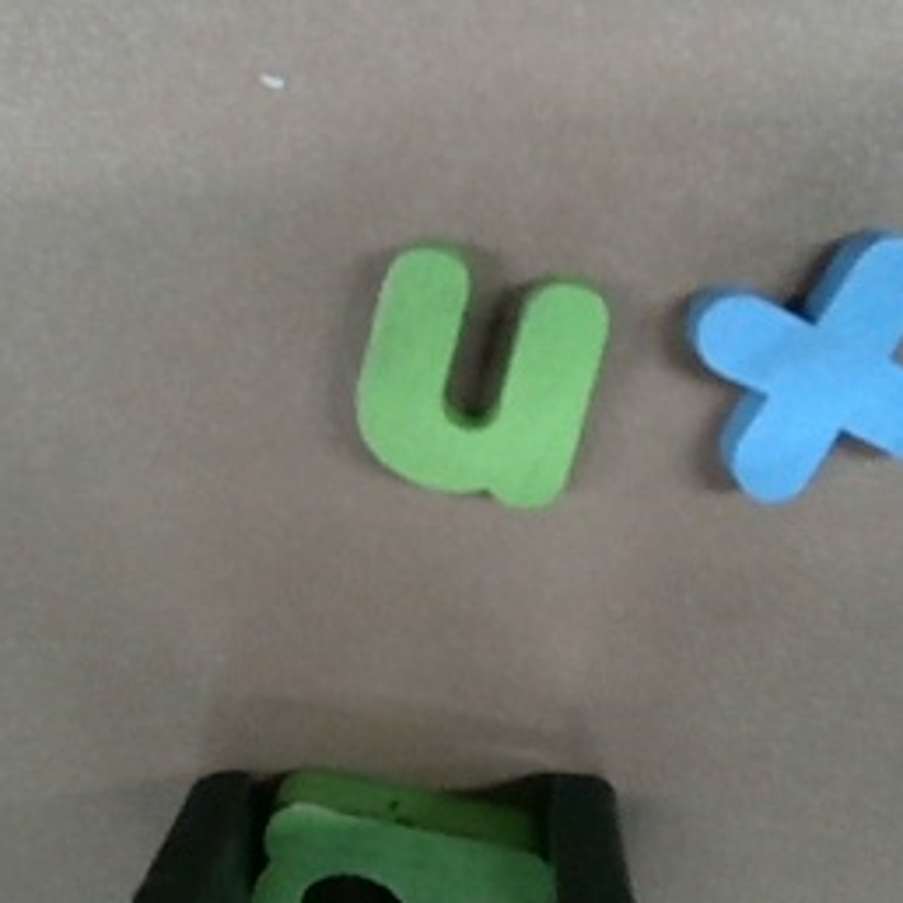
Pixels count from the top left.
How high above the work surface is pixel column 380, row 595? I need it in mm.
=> It's 0 mm up.
